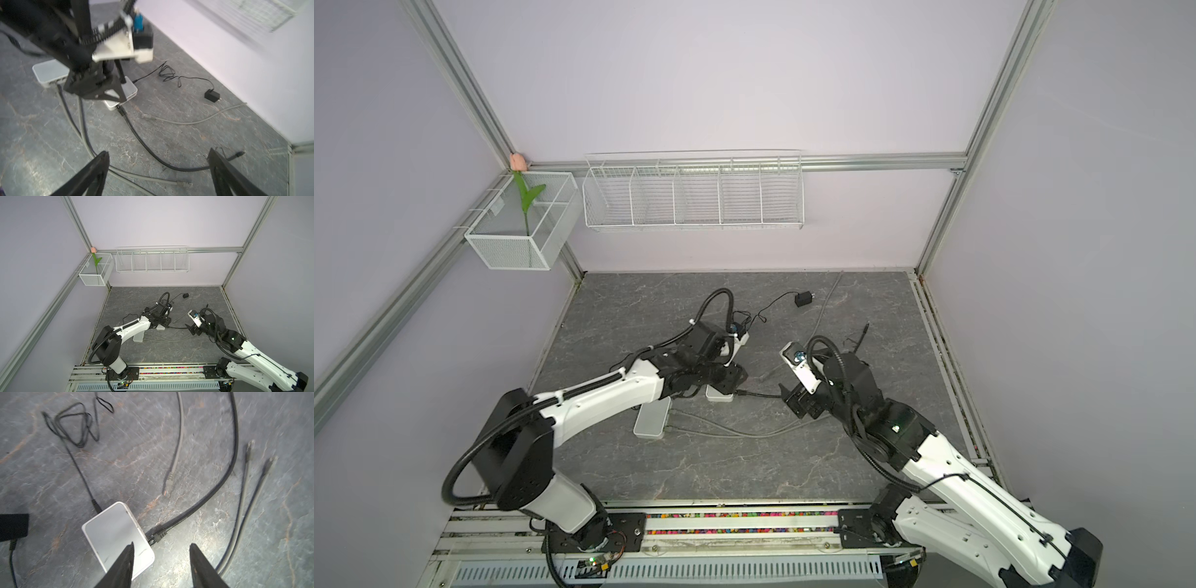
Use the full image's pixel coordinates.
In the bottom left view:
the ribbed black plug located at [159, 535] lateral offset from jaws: Right: 0.1 in.
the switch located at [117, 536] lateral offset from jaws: Left: 2.5 in.
